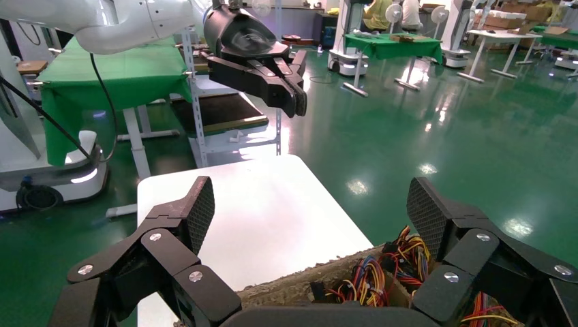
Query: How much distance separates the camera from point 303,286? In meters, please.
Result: 0.363 meters.
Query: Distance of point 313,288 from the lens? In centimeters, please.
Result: 36.0 centimeters.
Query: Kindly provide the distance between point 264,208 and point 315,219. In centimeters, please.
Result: 14.4 centimeters.
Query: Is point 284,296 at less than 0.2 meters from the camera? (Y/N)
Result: N.
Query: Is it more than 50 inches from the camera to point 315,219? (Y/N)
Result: N.
